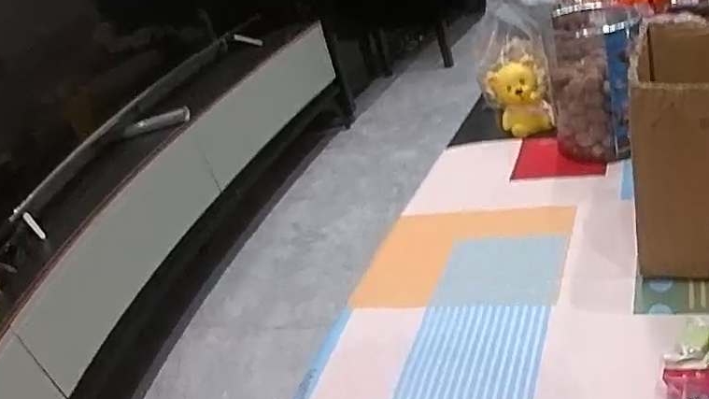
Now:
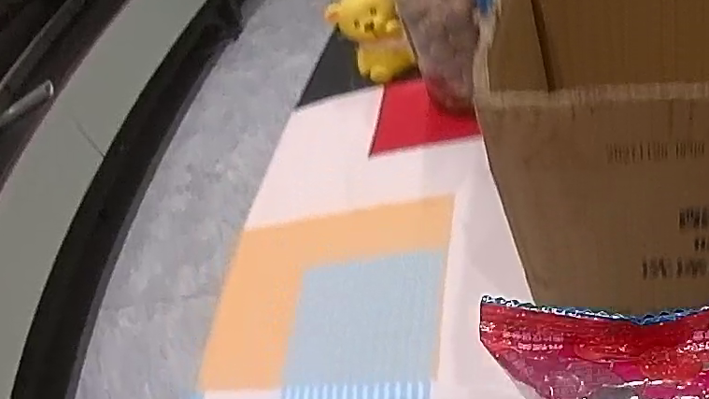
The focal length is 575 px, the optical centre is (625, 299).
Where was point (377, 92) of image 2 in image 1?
[517, 142]
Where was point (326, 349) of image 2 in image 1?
[469, 285]
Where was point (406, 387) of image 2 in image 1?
[532, 310]
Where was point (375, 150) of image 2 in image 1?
[515, 177]
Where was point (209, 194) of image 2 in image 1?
[313, 250]
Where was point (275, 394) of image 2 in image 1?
[420, 310]
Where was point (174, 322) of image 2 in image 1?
[264, 347]
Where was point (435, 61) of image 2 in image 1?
[571, 115]
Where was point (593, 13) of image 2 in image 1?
[688, 83]
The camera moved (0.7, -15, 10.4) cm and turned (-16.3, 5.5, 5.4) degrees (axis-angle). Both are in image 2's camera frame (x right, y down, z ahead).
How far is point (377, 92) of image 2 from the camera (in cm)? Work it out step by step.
Match in image 1: (517, 142)
Lens distortion: too large to triangulate
Estimated depth ≈ 42.4 cm
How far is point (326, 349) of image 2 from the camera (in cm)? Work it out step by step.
Match in image 1: (469, 285)
Lens distortion: too large to triangulate
Estimated depth ≈ 30.8 cm
